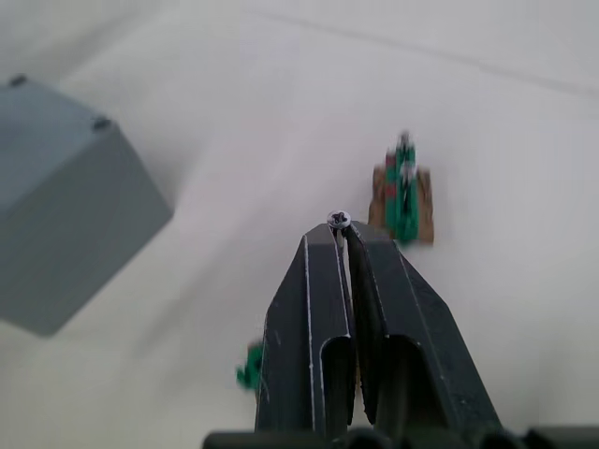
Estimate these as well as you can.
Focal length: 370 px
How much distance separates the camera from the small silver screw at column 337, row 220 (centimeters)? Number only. 10.0
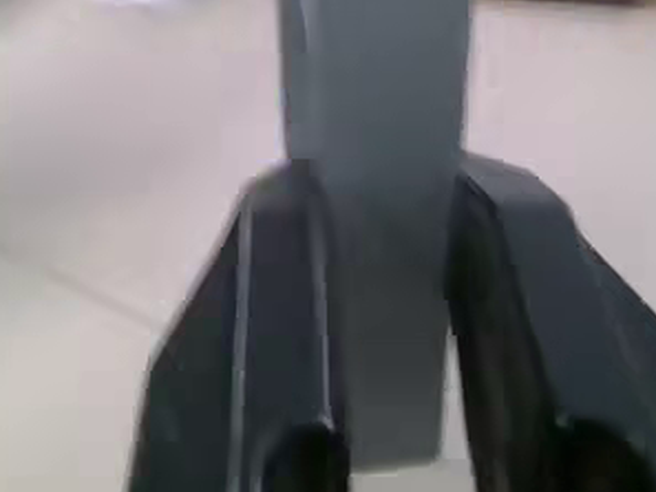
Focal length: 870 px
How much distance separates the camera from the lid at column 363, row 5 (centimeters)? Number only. 7.6
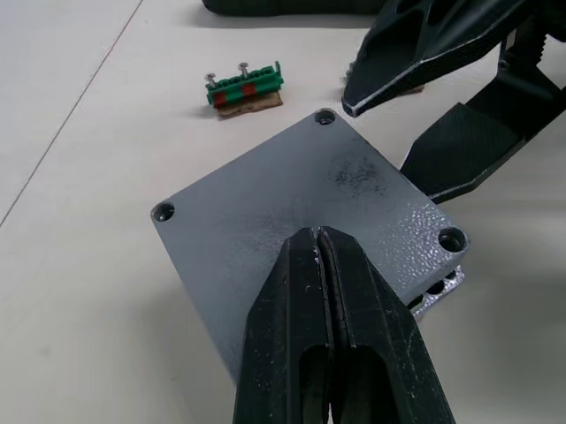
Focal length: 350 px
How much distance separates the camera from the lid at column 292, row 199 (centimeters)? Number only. 11.6
